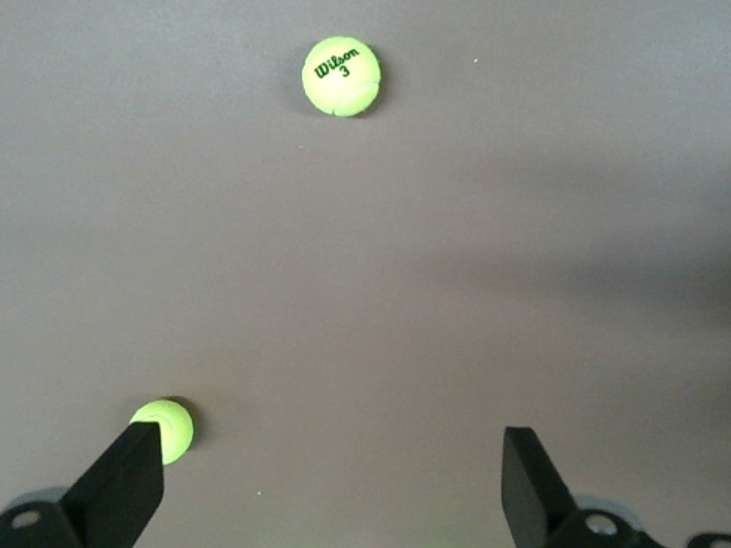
camera to the tennis ball at pixel (340, 72) distance pls
Reply in plain English. -> The tennis ball at pixel (340, 72) is at a depth of 48.6 cm.
What would you say the width of the tennis ball at pixel (340, 72) is? Reply in plain English. -> To grasp the tennis ball at pixel (340, 72), the gripper must open about 6.6 cm.
